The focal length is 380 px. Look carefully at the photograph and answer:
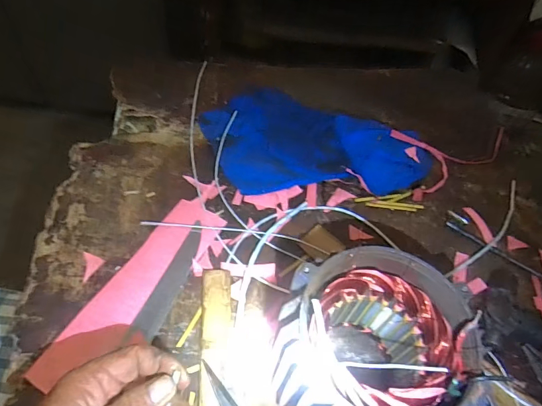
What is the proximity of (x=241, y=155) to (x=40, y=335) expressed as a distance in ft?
1.139

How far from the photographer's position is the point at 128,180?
0.550m

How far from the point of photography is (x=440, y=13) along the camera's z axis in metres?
1.374

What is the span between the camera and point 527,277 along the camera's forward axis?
509 millimetres

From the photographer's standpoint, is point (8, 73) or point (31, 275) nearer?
point (31, 275)

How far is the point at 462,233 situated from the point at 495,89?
119.8 centimetres

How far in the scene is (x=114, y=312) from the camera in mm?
435

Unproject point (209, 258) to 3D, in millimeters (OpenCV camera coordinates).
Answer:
(-78, 71, 489)

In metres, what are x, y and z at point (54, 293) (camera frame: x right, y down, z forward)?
(-0.249, 0.104, 0.438)

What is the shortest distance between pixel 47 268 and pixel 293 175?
13.77 inches

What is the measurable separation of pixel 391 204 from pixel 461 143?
8.31 inches

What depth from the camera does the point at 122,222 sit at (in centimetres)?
50.9

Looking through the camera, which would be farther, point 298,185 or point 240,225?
point 298,185

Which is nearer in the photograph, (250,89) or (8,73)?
(250,89)

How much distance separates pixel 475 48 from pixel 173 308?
1.458 metres

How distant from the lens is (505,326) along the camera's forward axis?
17.45 inches

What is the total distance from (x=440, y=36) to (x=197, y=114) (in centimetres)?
116.5

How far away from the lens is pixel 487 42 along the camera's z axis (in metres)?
1.377

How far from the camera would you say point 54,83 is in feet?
4.667

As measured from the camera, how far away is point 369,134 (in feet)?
1.923

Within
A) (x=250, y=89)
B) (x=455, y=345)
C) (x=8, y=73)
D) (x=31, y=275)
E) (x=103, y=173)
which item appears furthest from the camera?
(x=8, y=73)

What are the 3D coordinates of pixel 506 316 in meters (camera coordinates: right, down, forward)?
(0.273, 0.132, 0.448)

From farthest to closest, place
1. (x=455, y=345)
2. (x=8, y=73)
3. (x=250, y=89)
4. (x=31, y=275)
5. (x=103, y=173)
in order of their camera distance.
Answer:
(x=8, y=73) → (x=250, y=89) → (x=103, y=173) → (x=31, y=275) → (x=455, y=345)
